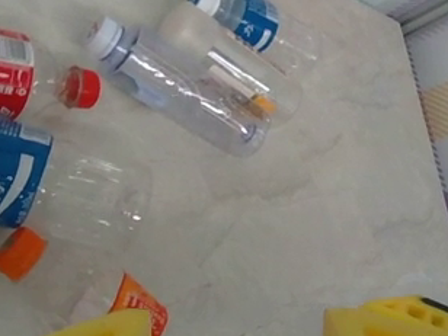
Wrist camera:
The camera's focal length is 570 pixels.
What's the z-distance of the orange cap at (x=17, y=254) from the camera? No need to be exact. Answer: approximately 34 centimeters
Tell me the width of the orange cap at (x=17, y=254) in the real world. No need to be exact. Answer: approximately 3 centimeters
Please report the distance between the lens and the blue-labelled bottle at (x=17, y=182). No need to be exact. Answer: approximately 34 centimeters
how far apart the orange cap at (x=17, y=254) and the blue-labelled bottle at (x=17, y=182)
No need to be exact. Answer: approximately 4 centimeters
